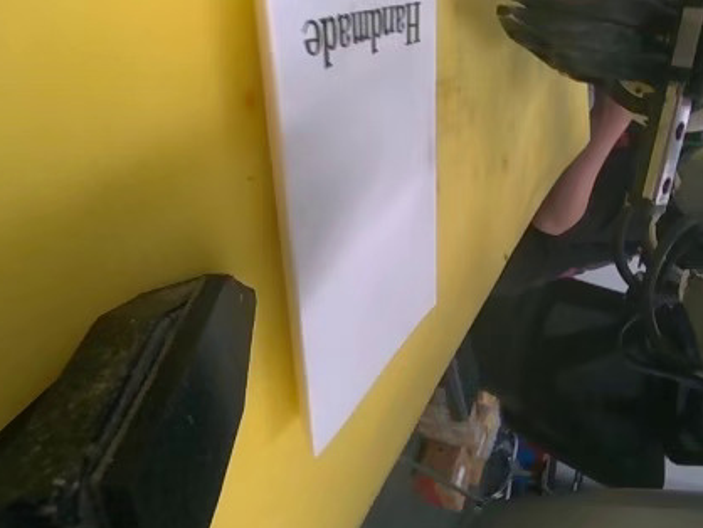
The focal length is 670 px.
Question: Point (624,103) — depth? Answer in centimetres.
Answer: 22.6 cm

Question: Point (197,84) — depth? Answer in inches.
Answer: 3.7 in

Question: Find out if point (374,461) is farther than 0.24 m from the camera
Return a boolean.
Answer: False

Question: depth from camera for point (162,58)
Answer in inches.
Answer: 3.5 in

